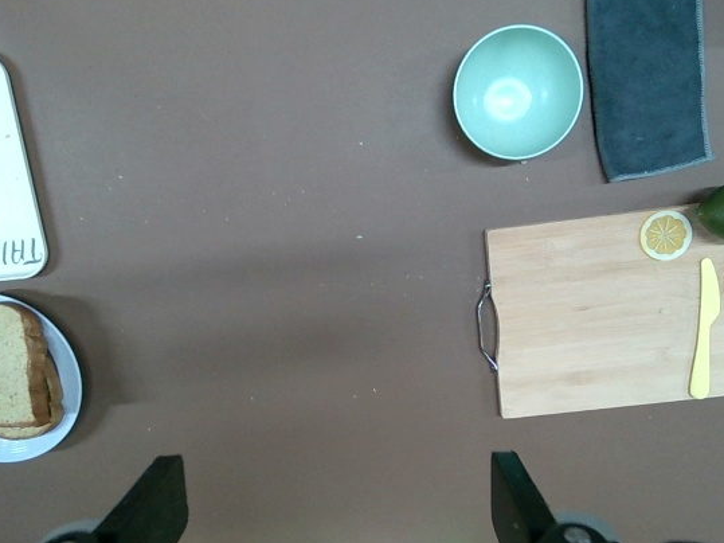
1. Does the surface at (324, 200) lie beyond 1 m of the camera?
no
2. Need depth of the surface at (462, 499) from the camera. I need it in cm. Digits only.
67.4
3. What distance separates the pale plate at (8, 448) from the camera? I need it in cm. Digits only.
65.5
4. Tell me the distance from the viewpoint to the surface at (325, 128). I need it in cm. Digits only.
59.2
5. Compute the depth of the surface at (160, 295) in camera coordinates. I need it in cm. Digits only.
64.0
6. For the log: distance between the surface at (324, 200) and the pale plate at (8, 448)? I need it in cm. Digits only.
50.4
